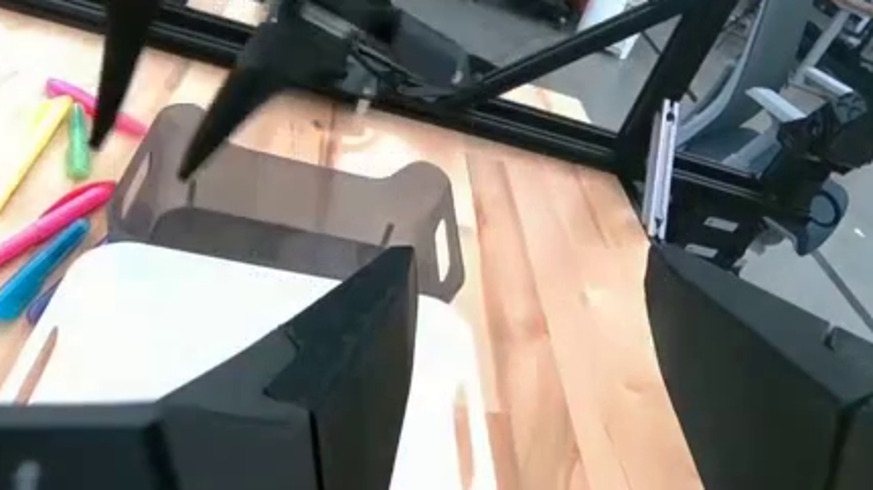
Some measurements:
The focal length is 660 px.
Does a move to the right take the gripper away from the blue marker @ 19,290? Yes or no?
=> Yes.
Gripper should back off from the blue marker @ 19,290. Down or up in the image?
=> up
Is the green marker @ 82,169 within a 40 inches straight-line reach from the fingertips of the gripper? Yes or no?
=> Yes.
